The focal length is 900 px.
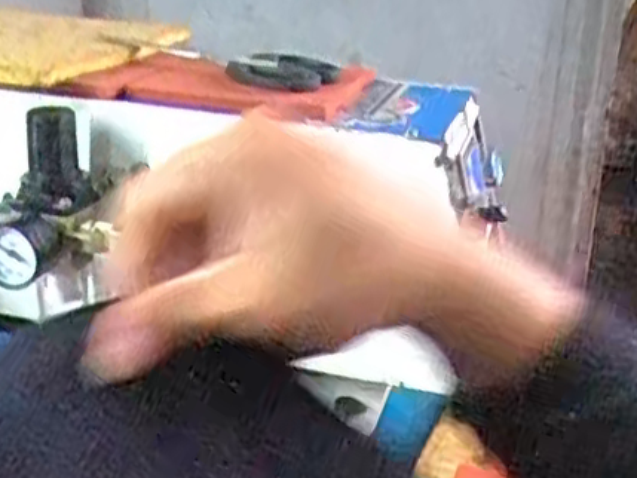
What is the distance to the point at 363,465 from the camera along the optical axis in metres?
0.319

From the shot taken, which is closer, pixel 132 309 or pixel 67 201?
pixel 132 309

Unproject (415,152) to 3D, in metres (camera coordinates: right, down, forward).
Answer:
(0.057, -0.051, 0.526)

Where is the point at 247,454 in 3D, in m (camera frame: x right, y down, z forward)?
(-0.025, 0.075, 0.313)

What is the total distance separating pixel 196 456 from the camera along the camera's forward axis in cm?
31.3

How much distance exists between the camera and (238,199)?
0.301 metres

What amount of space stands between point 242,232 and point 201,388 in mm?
55

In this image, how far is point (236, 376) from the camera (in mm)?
306

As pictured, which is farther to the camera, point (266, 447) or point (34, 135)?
point (34, 135)

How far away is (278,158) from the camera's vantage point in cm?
30.1

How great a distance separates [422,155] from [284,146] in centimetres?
23.9

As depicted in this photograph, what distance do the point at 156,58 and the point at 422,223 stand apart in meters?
0.225

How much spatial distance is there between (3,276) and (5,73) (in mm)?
126

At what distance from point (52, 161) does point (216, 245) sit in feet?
0.911

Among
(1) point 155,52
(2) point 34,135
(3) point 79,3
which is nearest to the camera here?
(2) point 34,135

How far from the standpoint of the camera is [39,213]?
55.2 centimetres

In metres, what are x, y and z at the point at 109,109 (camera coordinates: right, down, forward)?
(-0.132, -0.082, 0.570)

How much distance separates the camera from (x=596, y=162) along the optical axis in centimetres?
168.6

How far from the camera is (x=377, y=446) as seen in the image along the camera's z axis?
0.323 m

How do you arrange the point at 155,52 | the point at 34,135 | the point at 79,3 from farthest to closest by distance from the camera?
the point at 79,3, the point at 155,52, the point at 34,135

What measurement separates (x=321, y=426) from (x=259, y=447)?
2.3cm

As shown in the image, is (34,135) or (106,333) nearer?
(106,333)

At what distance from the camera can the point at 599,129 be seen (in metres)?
1.544
